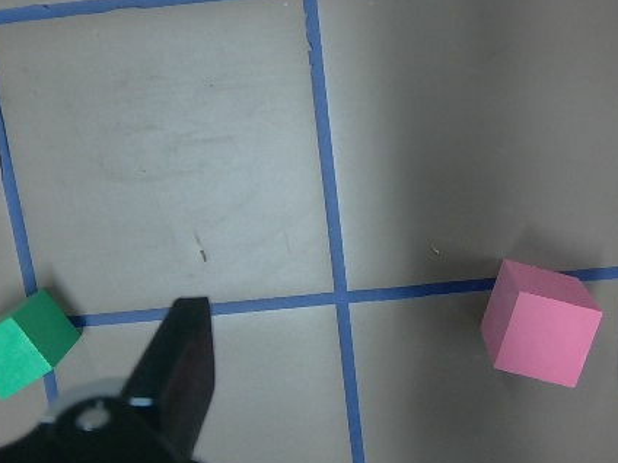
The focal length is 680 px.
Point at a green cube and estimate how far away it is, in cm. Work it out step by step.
Location: (24, 345)
Endpoints: (2, 317), (44, 373)
Size in pixels = √((44 - 2)² + (373 - 317)²) = 70 px
True size ≈ 4.9 cm
Distance from the camera = focal length · true size / size in pixels = 680 · 4.9 / 70 = 47.6 cm
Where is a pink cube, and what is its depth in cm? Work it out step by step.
Location: (541, 319)
Endpoints: (487, 310), (592, 337)
Size in pixels = √((592 - 487)² + (337 - 310)²) = 108 px
True size ≈ 7.6 cm
Distance from the camera = focal length · true size / size in pixels = 680 · 7.6 / 108 = 47.9 cm
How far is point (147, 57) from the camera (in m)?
0.48
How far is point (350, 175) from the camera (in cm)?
49.9
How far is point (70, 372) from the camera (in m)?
0.53
